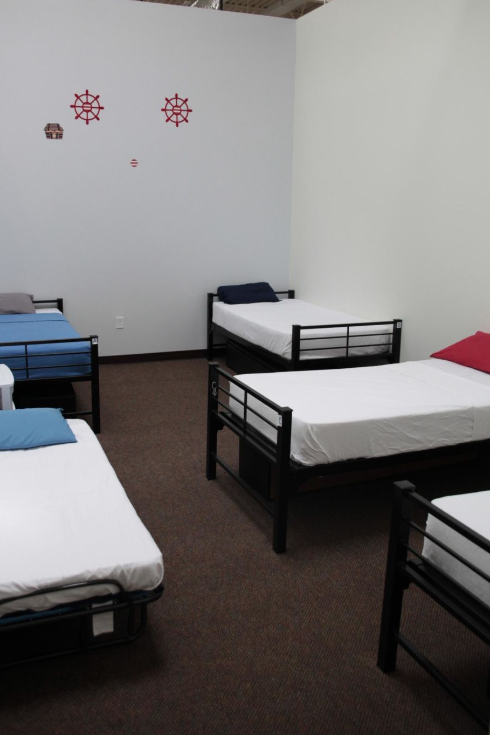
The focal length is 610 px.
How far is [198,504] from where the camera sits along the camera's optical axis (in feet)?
11.3

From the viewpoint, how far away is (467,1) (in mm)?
4216

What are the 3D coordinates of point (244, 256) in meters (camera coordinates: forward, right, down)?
(6.70, -0.01, -1.22)

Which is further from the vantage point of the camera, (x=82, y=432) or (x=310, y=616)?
(x=82, y=432)

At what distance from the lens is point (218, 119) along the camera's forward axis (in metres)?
6.30

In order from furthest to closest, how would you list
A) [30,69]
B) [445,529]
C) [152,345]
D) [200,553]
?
[152,345] > [30,69] > [200,553] > [445,529]

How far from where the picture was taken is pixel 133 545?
2214 millimetres

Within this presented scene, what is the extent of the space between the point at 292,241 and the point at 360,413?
4005 mm

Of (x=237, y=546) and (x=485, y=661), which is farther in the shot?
(x=237, y=546)

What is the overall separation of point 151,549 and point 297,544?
3.49ft

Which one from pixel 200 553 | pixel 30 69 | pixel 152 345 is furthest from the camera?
pixel 152 345

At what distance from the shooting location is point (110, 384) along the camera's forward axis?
5.68m

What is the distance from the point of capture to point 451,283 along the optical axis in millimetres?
4558

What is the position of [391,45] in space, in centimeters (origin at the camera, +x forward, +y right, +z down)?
(498, 119, -263)

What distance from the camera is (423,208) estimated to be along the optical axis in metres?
4.79

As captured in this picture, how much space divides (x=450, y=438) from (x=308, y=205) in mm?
3767

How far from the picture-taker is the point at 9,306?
18.2 feet

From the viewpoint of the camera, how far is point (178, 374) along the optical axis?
608 cm

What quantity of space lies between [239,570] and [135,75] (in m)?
4.99

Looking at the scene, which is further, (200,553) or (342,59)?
(342,59)

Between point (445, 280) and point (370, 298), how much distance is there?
93 cm

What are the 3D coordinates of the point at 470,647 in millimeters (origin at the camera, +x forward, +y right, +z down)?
(2384, 849, 1054)

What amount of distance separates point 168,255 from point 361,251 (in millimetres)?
2036
